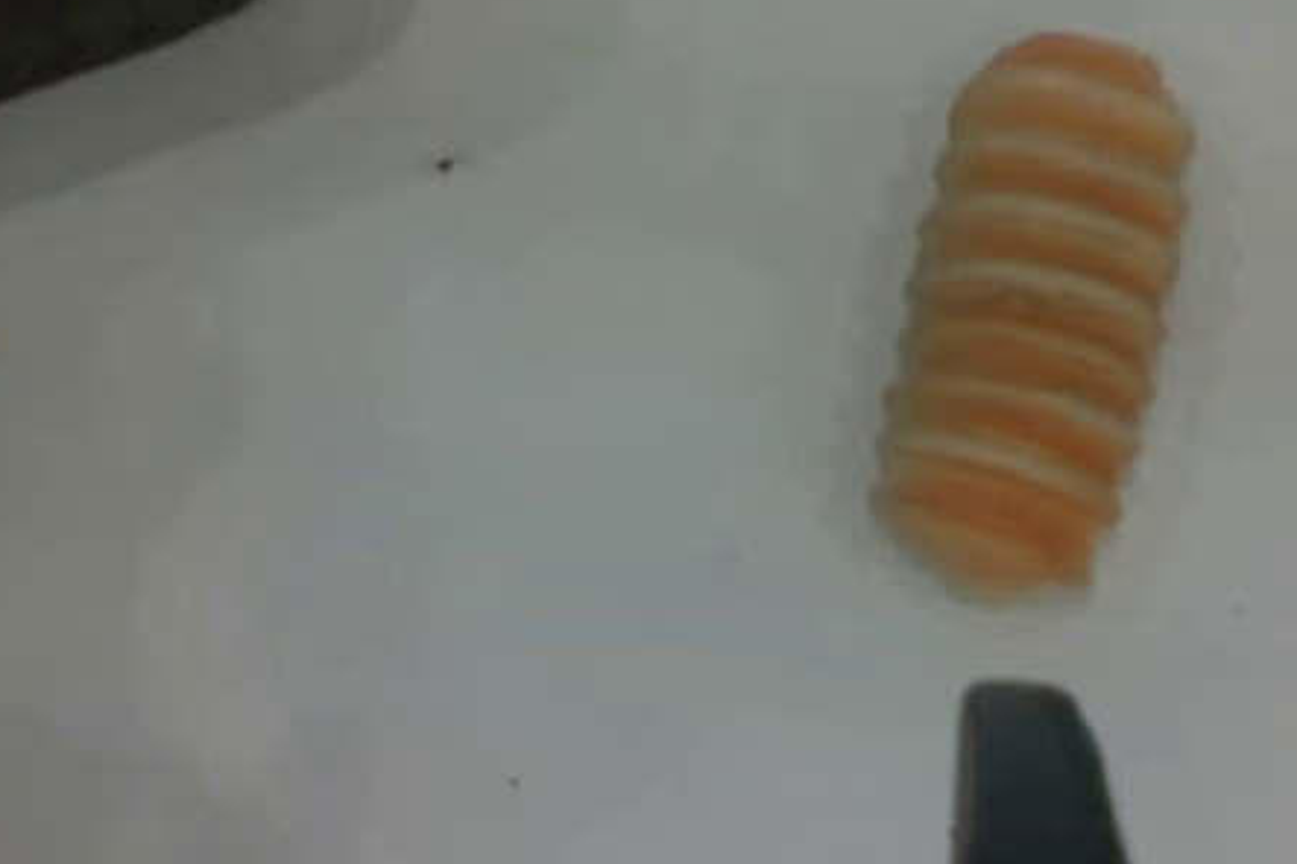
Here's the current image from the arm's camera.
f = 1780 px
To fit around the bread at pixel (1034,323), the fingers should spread 2.5 inches.
